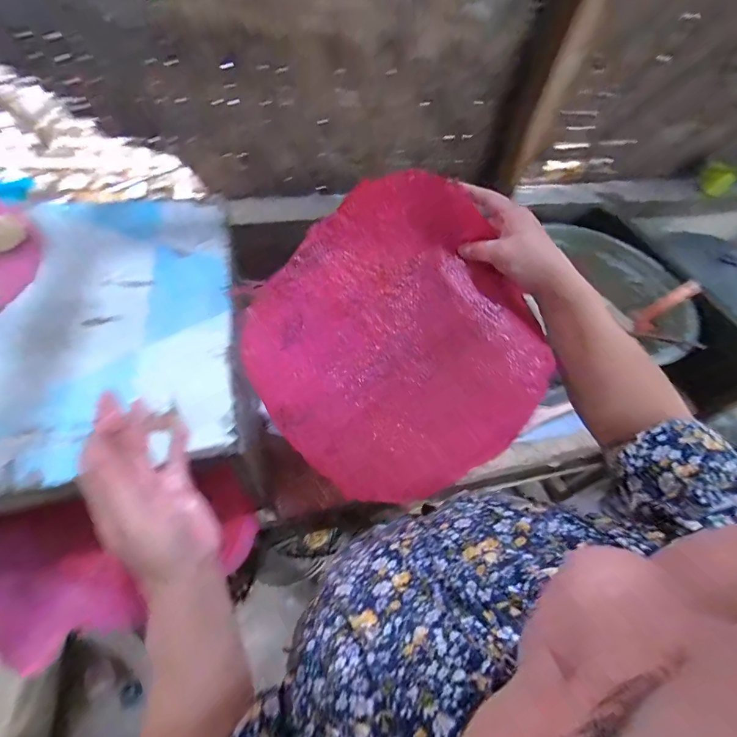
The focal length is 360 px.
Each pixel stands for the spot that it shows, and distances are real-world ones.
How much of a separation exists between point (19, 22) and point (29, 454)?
754 millimetres

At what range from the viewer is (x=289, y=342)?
0.424 metres

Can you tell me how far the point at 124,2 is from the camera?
613 millimetres

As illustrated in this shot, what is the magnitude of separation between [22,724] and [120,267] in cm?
112.1

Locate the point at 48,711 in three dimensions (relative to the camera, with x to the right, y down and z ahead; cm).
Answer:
(-81.4, 87.3, 92.4)

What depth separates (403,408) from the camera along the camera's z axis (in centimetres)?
42.2

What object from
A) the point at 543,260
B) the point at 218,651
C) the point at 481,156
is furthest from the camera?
the point at 481,156

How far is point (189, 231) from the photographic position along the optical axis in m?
0.611

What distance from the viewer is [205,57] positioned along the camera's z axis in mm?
699

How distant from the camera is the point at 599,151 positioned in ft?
4.169

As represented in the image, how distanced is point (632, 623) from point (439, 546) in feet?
0.800

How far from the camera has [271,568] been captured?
47.91 inches

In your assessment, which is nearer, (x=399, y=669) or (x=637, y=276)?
(x=399, y=669)

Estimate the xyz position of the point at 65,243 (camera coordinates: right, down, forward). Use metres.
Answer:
(-0.478, -0.197, 0.572)

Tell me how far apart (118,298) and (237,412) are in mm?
269

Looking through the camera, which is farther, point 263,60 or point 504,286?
point 263,60

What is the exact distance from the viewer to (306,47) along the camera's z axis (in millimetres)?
725

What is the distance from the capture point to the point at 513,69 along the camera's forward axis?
908 millimetres

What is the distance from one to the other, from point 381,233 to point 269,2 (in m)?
0.591

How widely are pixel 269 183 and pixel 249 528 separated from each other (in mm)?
837

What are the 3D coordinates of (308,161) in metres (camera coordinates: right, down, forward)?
(-0.154, -0.535, 0.939)

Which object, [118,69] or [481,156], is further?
[481,156]

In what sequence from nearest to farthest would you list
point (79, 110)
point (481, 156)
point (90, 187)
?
point (79, 110) < point (90, 187) < point (481, 156)
